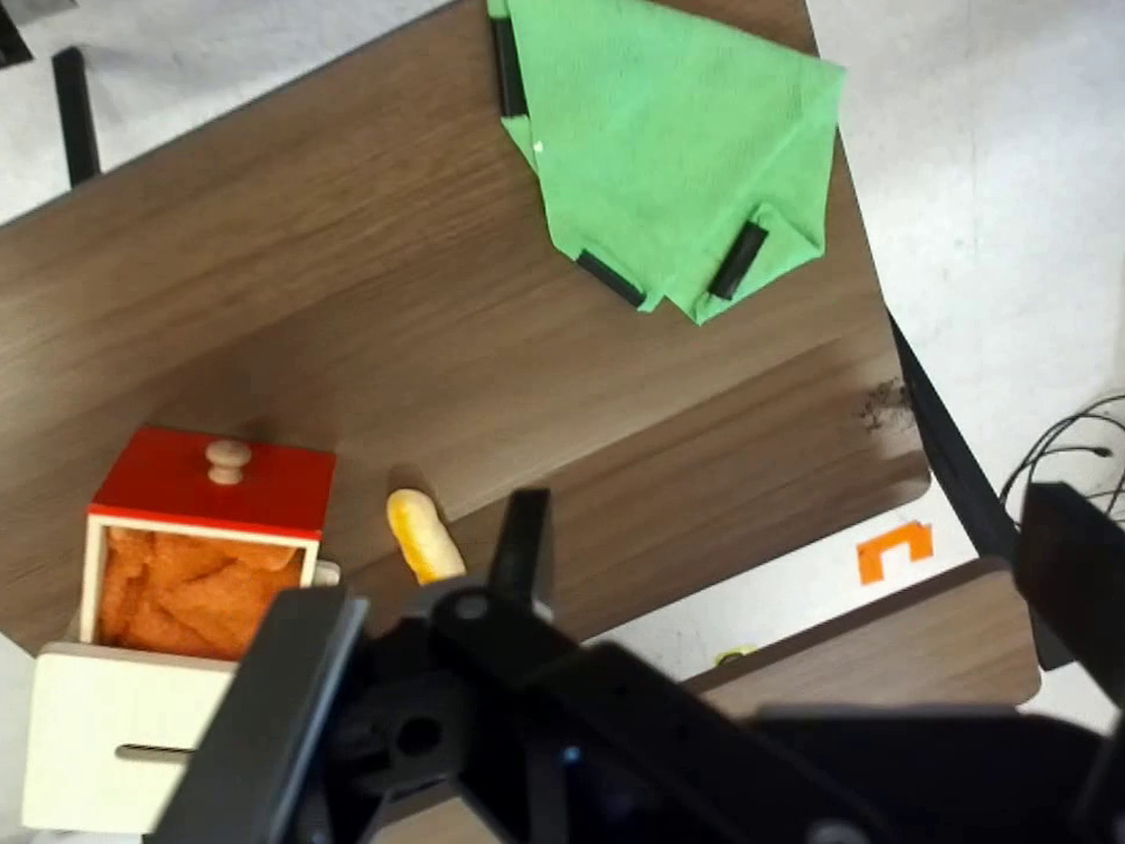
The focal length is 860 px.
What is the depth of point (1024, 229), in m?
1.39
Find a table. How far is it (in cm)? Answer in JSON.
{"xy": [340, 353], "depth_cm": 51.3}
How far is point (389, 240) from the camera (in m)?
0.48
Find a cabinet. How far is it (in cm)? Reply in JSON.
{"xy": [116, 708], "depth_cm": 48.4}
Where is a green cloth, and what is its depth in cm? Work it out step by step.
Pixel: (680, 141)
Edges: (517, 145), (828, 180)
Span in the image = √((828 − 517)² + (180 − 145)²) = 313 px
Physical span ≈ 17.3 cm
Distance = focal length × physical span / span in the image = 860 × 17.3 / 313 = 47.5 cm
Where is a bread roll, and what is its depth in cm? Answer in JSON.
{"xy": [427, 540], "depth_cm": 56.7}
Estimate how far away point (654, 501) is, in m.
0.62
